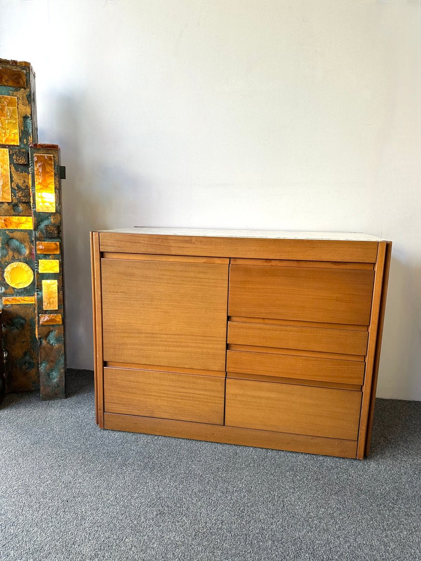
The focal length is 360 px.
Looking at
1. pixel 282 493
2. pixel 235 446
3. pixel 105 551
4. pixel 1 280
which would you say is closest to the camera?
pixel 105 551

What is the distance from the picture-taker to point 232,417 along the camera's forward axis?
1514 mm

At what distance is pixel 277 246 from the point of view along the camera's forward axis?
1380 millimetres

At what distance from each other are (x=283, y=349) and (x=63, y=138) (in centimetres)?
166

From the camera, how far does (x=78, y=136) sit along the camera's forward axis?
2008mm

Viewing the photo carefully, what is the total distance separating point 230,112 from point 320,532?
1.82 meters

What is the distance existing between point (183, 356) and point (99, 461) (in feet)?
1.66

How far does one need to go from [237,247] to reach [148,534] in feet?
3.24

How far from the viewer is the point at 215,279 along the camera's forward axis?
56.8 inches

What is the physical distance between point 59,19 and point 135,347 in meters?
1.78

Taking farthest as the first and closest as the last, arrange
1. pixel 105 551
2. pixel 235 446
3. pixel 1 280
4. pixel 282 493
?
pixel 1 280
pixel 235 446
pixel 282 493
pixel 105 551

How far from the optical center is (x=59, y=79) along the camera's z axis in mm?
1976

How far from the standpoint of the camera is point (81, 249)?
211cm

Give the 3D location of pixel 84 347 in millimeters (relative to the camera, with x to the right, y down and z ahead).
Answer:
(-770, 407, 2199)

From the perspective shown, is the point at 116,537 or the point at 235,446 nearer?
the point at 116,537

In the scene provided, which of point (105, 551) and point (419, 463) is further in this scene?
point (419, 463)

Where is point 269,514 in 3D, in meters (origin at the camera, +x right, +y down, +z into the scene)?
(0.19, 0.75, 1.16)

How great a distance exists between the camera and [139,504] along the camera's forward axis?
3.89 feet

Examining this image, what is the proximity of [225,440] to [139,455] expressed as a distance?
362mm

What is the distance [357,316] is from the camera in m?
1.39

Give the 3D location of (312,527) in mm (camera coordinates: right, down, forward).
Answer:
(315, 765, 1116)

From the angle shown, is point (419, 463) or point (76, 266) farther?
point (76, 266)

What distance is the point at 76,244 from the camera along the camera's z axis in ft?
6.91
